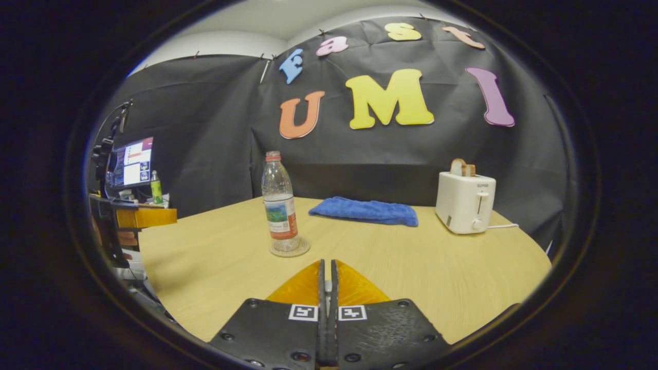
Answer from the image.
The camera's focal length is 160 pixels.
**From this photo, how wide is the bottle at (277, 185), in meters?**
approximately 0.05 m

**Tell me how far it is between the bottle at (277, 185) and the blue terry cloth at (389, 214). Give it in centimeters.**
approximately 35 cm

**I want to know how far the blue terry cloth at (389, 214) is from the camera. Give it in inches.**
approximately 19 in

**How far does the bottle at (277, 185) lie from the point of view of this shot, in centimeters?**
approximately 28 cm

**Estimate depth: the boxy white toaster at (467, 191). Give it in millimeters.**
approximately 294 mm

